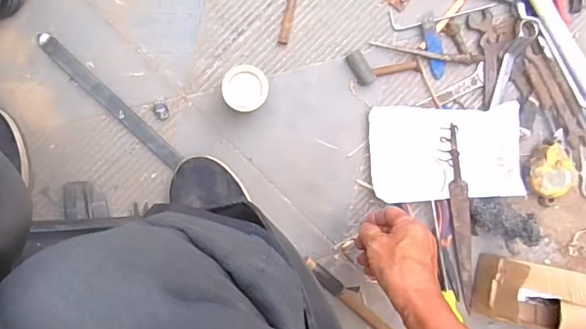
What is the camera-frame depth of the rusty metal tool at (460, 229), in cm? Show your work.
Edges: (453, 123), (468, 312)
Physical size across the line of sight ≈ 25.2 cm
Apparent size = √((468 - 453)² + (312 - 123)²) = 190 px
Focal length ≈ 460 px
Distance from the camera = focal length × physical size / apparent size = 460 × 25.2 / 190 = 61.0 cm
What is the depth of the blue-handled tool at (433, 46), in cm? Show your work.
Edges: (427, 14), (441, 78)
Physical size across the line of sight ≈ 8.6 cm
Apparent size = √((441 - 427)² + (78 - 14)²) = 66 px
Distance from the camera = focal length × physical size / apparent size = 460 × 8.6 / 66 = 59.9 cm
